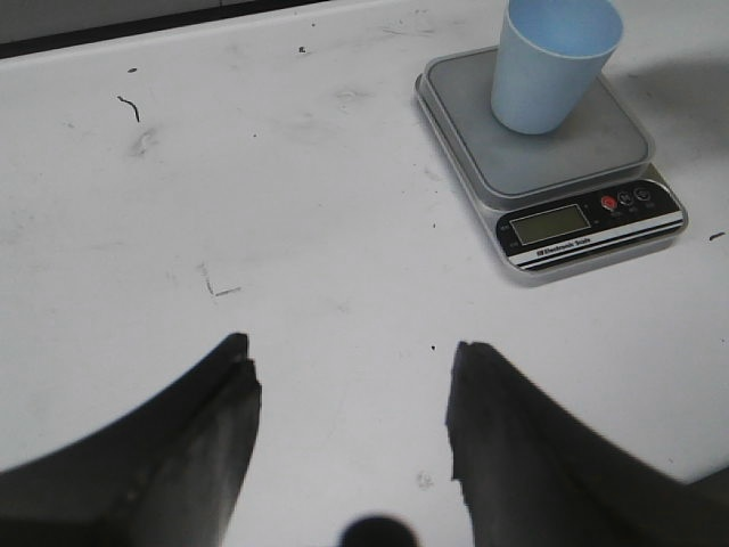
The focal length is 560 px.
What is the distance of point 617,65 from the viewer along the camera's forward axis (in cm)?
52.0

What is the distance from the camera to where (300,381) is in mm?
351

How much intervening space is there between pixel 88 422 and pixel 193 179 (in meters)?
0.185

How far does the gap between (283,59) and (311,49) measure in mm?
29

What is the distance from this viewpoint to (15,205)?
0.408 metres

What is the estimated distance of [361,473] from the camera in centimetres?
32.5

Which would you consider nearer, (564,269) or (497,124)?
(564,269)

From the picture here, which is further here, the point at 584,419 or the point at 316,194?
the point at 316,194

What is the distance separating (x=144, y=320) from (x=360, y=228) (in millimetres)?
161

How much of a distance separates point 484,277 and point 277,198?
0.164 metres

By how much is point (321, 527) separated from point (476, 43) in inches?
16.84

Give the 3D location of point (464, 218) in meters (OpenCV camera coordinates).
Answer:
(0.075, -0.023, 0.422)

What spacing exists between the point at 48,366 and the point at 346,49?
353mm

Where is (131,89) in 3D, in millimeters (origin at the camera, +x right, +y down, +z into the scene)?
(-197, -133, 473)

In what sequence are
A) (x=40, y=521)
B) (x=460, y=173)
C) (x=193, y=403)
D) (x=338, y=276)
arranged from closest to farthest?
(x=40, y=521) → (x=193, y=403) → (x=338, y=276) → (x=460, y=173)

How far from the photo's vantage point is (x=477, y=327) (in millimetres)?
376

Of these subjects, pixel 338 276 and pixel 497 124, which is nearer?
pixel 338 276

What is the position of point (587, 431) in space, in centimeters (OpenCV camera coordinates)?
(3.4, 2.8, 8.6)

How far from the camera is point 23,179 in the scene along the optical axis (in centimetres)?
42.0

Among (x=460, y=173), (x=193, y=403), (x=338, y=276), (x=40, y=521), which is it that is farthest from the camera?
(x=460, y=173)

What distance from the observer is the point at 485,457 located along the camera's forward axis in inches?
4.02

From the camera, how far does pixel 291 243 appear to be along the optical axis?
0.403 meters

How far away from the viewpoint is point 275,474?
0.322 metres
